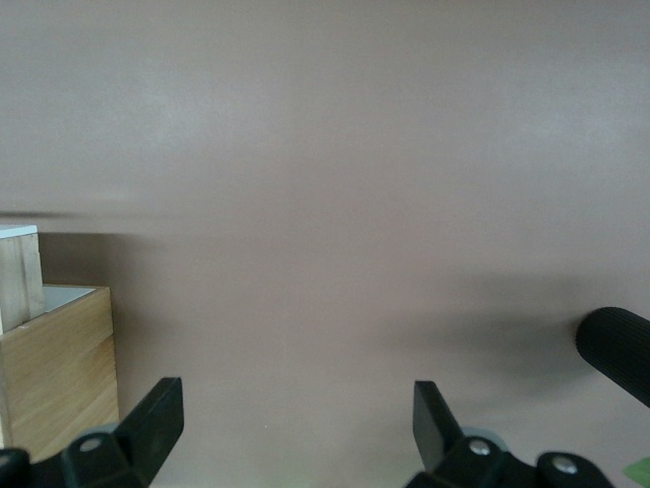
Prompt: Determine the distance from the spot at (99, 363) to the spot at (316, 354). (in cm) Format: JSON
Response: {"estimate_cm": 31.6}

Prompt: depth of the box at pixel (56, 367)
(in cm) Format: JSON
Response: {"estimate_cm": 47.4}

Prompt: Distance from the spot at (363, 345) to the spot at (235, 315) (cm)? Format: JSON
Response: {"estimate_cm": 19.7}

